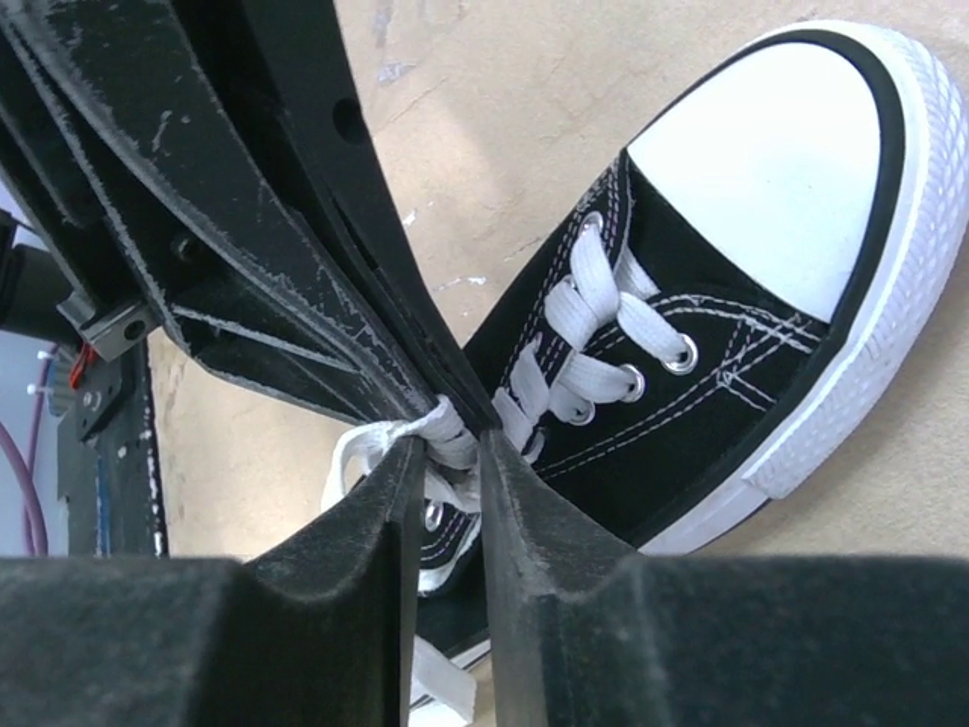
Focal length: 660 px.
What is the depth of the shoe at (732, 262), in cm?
14.8
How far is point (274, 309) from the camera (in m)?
0.152
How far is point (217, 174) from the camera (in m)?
0.117
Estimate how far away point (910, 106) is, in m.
0.125
